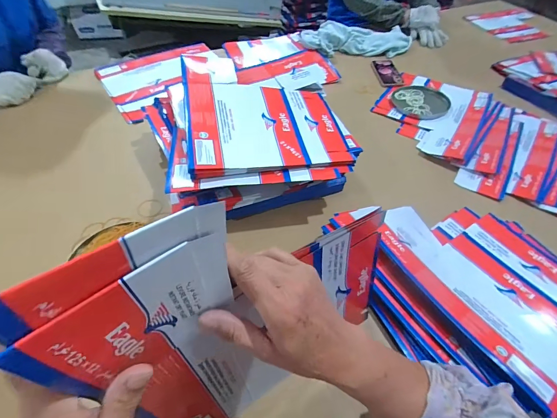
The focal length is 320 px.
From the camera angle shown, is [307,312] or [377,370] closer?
[307,312]

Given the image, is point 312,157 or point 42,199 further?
point 42,199

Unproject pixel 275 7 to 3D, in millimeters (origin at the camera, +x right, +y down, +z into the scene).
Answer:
(-14, -1301, 2058)

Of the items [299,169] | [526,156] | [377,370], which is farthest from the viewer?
[526,156]

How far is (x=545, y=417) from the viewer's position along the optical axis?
1.146 feet

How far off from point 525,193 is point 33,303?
0.813 meters

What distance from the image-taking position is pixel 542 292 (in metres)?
0.481

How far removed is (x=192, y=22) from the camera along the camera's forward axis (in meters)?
2.085

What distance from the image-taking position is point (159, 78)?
3.141 ft

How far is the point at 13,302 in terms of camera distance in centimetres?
13.8

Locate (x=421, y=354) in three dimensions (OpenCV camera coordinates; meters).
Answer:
(0.207, 0.210, 0.438)

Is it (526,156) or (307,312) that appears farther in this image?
(526,156)

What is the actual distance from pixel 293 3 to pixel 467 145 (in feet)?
6.743

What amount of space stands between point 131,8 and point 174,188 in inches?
68.04

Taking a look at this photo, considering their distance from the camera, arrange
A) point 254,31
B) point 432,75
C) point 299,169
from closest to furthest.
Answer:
1. point 299,169
2. point 432,75
3. point 254,31

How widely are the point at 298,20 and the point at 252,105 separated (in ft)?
6.823

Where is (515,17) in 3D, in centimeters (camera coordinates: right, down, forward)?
(104.6, -84.5, 130.0)

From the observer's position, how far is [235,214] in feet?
1.978

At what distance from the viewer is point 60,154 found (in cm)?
81.2

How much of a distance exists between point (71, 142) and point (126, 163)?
15.8 centimetres

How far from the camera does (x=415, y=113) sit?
848 mm

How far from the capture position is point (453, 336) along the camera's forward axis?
434mm

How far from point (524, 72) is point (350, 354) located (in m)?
1.143
